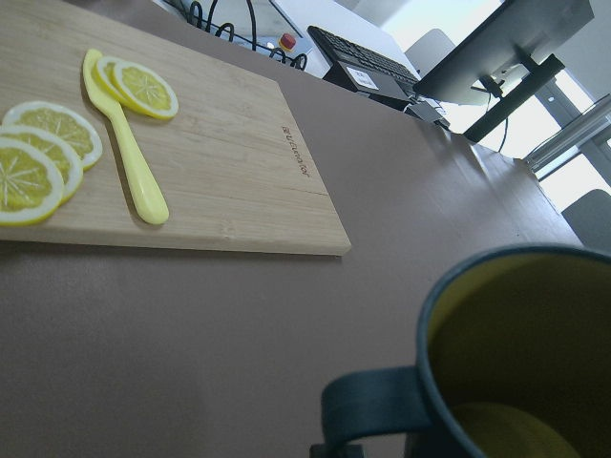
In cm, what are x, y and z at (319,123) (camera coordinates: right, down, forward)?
(1.7, -14.0, 57.5)

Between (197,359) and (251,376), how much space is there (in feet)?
0.131

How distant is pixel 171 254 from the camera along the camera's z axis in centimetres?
31.1

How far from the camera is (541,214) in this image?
40.63 inches

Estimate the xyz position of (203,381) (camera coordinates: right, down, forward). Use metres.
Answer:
(-0.063, 0.092, 0.272)

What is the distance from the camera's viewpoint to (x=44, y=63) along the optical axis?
31.7 centimetres

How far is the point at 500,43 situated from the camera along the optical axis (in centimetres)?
83.9

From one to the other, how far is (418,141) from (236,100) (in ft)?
1.398

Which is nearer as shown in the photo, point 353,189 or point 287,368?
point 287,368

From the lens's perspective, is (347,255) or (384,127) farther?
(384,127)

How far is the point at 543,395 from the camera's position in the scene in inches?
6.21

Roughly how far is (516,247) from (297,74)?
544 mm

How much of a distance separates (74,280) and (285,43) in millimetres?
691

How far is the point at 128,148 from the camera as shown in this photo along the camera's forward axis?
31.0cm

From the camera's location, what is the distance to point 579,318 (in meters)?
0.140

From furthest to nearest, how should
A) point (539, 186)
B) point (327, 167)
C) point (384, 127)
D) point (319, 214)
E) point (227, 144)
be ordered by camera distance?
point (539, 186)
point (384, 127)
point (327, 167)
point (319, 214)
point (227, 144)

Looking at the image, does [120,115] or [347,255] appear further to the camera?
[347,255]

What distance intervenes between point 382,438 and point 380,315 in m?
0.116

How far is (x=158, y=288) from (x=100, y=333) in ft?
0.159

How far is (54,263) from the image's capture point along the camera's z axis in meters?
0.256

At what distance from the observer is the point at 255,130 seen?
0.441 m

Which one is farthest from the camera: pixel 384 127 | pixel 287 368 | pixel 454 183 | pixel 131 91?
pixel 454 183

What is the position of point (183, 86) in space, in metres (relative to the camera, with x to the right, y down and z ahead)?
(-0.112, -0.133, 0.407)
